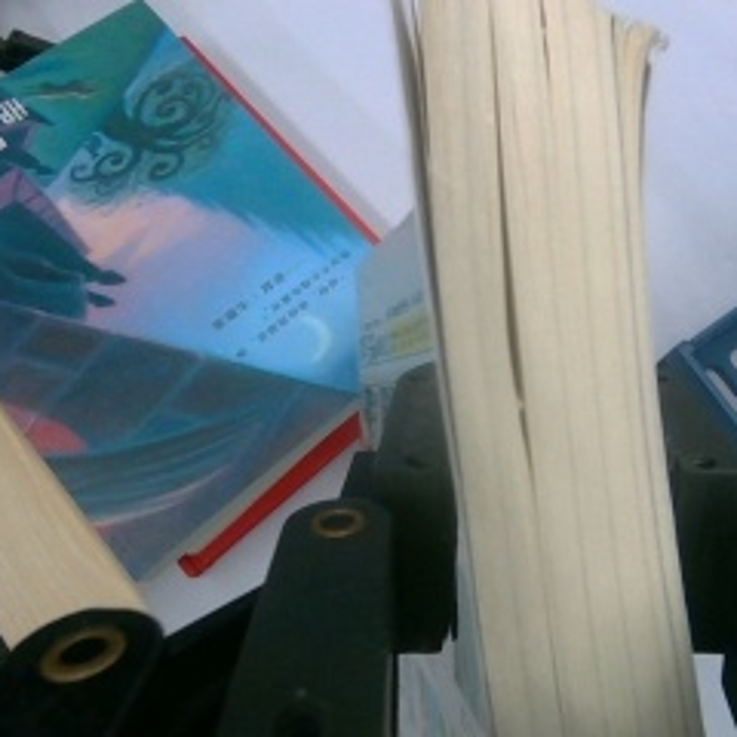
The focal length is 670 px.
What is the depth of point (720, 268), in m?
0.37
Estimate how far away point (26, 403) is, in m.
0.28
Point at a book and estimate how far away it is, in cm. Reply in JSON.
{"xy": [127, 250], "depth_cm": 30.4}
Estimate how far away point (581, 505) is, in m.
0.07
